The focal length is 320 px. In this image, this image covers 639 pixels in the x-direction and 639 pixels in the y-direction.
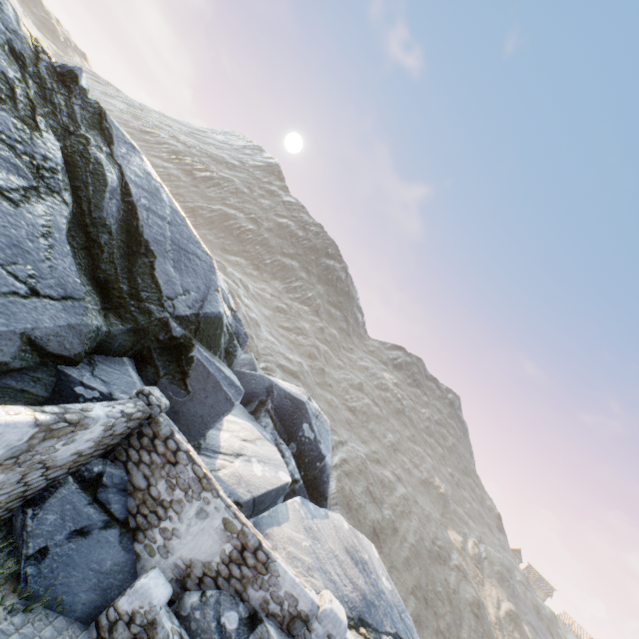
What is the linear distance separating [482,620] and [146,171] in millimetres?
53770

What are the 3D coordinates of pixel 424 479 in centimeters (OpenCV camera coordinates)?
(1905, 2898, 5778)

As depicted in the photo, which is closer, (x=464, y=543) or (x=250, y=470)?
(x=250, y=470)

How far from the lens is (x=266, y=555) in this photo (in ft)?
23.5

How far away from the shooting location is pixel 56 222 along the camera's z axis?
24.9ft

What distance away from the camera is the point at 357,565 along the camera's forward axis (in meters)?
12.5

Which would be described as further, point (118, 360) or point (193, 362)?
point (193, 362)

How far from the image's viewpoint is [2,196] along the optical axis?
22.0 feet

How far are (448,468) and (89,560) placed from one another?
83751 millimetres

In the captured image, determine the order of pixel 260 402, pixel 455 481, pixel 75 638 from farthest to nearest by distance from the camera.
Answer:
pixel 455 481, pixel 260 402, pixel 75 638

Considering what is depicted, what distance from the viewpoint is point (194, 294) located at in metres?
11.2

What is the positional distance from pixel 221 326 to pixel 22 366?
646cm

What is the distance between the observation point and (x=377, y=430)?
56406 mm

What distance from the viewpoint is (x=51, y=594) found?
5.84m

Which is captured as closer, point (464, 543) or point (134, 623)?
point (134, 623)

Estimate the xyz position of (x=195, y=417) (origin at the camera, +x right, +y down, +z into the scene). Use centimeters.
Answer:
(-392, 310, 1008)

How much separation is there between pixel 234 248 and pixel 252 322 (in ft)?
121

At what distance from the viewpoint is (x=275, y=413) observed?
654 inches

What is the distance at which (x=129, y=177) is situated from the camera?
10.4 m

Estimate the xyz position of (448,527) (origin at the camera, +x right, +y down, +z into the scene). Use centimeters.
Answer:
(2092, 3368, 5169)

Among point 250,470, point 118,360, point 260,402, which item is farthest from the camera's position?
point 260,402

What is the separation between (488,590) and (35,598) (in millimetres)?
59513

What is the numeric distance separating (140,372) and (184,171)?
81723 mm
